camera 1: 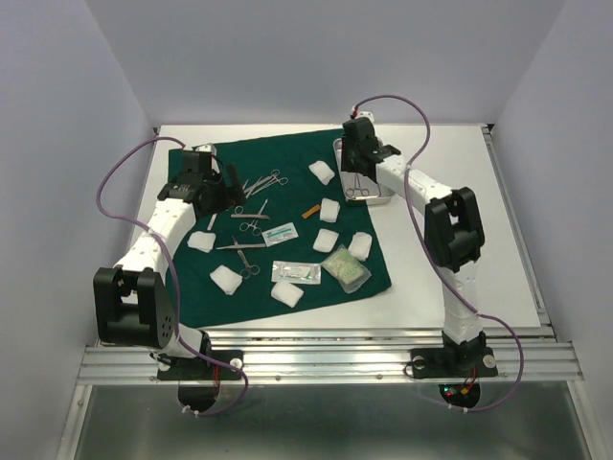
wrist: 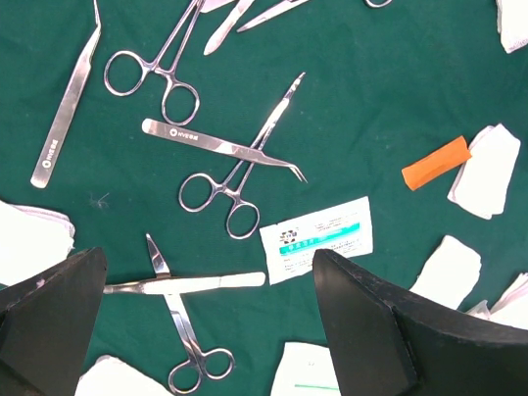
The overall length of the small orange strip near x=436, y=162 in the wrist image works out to 6.2 cm.
